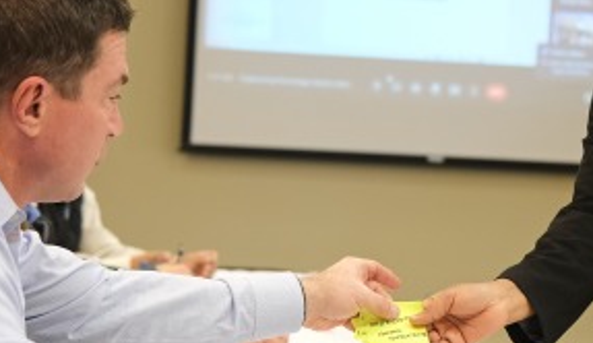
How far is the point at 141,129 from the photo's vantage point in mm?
6389

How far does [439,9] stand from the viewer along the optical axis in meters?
6.38

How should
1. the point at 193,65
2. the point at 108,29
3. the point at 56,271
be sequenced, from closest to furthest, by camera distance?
the point at 108,29 → the point at 56,271 → the point at 193,65

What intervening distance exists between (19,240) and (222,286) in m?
0.33

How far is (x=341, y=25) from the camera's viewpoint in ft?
20.8

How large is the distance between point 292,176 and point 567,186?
1.22 metres

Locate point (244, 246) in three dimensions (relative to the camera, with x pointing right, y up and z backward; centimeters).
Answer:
(-22, -32, -645)

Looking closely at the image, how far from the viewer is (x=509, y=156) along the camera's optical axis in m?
6.43

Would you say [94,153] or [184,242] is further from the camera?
[184,242]

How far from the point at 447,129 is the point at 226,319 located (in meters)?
4.28

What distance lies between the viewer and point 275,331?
2242 mm

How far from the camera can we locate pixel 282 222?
6426 mm

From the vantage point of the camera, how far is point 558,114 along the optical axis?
21.1 feet

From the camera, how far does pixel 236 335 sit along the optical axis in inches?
87.5

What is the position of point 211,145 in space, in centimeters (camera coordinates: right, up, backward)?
(-35, 11, -633)

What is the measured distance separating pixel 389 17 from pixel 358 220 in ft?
2.86

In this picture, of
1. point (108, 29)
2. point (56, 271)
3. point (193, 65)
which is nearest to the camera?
point (108, 29)

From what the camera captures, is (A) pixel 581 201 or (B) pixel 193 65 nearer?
(A) pixel 581 201

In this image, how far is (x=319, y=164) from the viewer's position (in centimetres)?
642

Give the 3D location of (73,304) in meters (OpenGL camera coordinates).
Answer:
(-0.32, -0.19, -2.15)

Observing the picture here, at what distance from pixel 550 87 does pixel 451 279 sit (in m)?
0.94

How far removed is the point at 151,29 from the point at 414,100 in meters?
1.15
